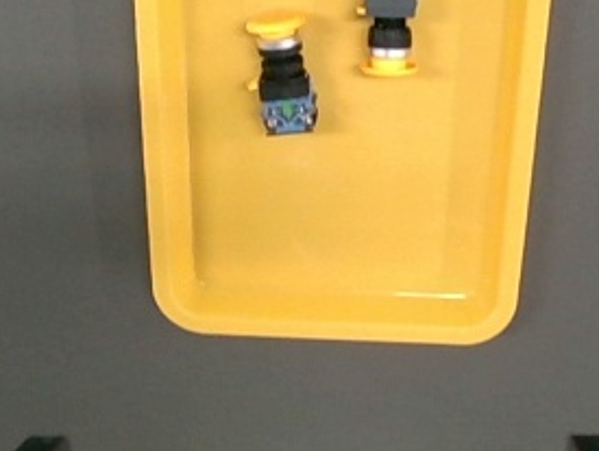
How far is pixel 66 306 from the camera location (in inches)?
26.50

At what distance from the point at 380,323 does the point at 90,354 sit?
0.234 metres

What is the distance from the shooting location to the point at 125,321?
674 millimetres

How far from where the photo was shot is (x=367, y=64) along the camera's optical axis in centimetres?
56.4

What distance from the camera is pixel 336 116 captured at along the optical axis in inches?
23.15

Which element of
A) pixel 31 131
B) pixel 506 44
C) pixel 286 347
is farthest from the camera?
pixel 286 347

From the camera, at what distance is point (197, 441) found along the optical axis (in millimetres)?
714

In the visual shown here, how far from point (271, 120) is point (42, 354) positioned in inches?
11.18

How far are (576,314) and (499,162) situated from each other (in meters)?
0.142

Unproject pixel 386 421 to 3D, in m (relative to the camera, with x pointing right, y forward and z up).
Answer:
(0.071, 0.689, -0.157)

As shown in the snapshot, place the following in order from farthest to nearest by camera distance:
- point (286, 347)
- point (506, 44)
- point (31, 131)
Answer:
point (286, 347), point (31, 131), point (506, 44)

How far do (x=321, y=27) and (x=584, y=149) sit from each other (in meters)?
0.204

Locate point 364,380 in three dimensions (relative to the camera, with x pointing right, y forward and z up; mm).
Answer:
(53, 676, -122)

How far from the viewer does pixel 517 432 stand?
683mm

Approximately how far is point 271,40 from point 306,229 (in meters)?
0.152

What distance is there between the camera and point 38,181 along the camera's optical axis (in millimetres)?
632

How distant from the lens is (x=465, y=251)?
621 millimetres

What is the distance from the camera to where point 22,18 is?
1.911 feet

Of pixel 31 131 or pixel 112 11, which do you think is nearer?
pixel 112 11

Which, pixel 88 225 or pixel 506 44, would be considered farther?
pixel 88 225

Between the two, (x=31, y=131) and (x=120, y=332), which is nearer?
(x=31, y=131)

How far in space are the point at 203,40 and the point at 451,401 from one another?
1.122ft

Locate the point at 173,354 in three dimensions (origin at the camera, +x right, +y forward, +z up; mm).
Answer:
(-98, 682, -100)
